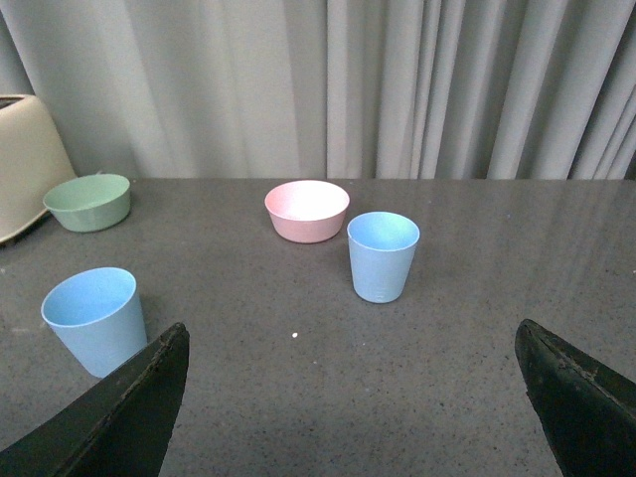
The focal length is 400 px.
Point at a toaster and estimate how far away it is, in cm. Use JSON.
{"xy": [34, 159], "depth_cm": 59.8}
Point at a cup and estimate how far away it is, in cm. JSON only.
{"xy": [383, 238], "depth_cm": 46.2}
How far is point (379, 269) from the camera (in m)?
0.41
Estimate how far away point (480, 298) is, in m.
0.45
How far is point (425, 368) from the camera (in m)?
0.37
